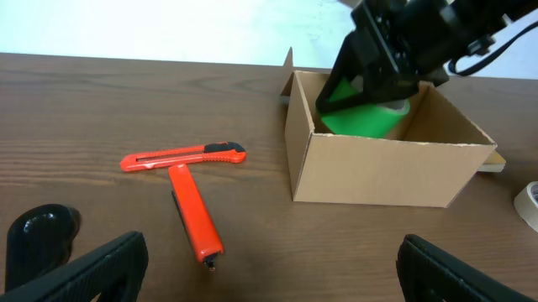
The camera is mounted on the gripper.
**right shift needed to reach the white tape roll?**
Yes.

**How far away along the pointing direction is the white tape roll from the gripper fingertips in cm?**
Measured along the approach axis, the fingertips are short of the white tape roll by 19.1 cm.

